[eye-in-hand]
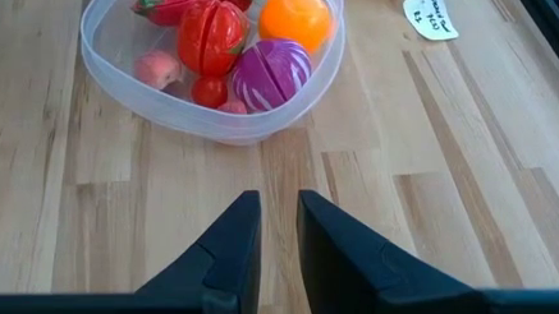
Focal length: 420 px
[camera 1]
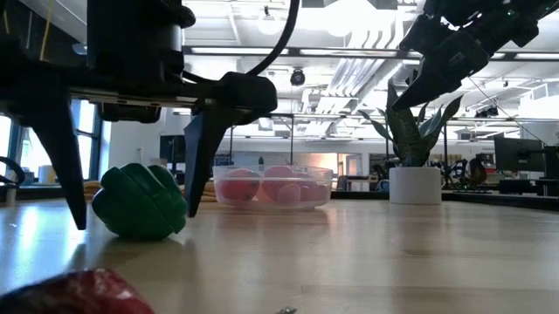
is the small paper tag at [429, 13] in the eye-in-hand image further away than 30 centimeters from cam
Yes

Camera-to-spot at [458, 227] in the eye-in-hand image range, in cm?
28.9 centimeters

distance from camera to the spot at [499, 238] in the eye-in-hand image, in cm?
29.0 centimeters

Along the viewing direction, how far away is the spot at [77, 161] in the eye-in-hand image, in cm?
27.0 centimeters

